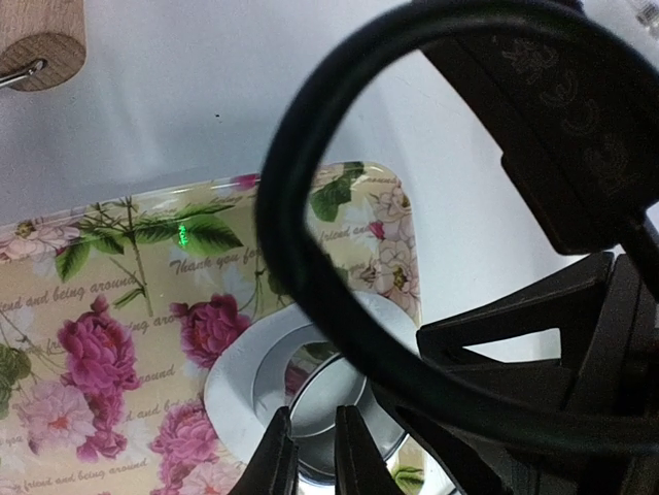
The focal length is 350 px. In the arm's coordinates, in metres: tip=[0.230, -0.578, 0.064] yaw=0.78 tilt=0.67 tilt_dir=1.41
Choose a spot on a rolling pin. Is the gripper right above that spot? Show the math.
Rolling pin: pixel (51, 40)
Where the gripper would land: (257, 363)
Offset right in the image ~ -0.075 m
Offset up in the image ~ 0.112 m
Image right, in the arm's axes = (cos(yaw), sin(yaw)) = (cos(0.78), sin(0.78)) = (0.711, 0.703)
Image up, in the arm's axes = (-sin(yaw), cos(yaw)) = (-0.703, 0.711)
Move = offset right * image right + offset up * image up = -0.075 * (0.711, 0.703) + 0.112 * (-0.703, 0.711) = (-0.132, 0.027) m
Target = tip + move = (0.230, -0.578) + (-0.132, 0.027) = (0.098, -0.551) m
Distance to move = sqrt((-0.132)**2 + 0.027**2) = 0.135 m
Lined up (within 0.02 m)? 0.135 >= 0.02, so no
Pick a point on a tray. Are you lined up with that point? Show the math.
Tray: pixel (127, 293)
Where the gripper would land: (257, 363)
Offset right in the image ~ -0.048 m
Offset up in the image ~ 0.032 m
Image right, in the arm's axes = (cos(yaw), sin(yaw)) = (cos(0.78), sin(0.78)) = (0.711, 0.703)
Image up, in the arm's axes = (-sin(yaw), cos(yaw)) = (-0.703, 0.711)
Move = offset right * image right + offset up * image up = -0.048 * (0.711, 0.703) + 0.032 * (-0.703, 0.711) = (-0.057, -0.011) m
Target = tip + move = (0.230, -0.578) + (-0.057, -0.011) = (0.173, -0.589) m
Distance to move = sqrt((-0.057)**2 + (-0.011)**2) = 0.058 m
Lined up (within 0.02 m)? 0.058 >= 0.02, so no
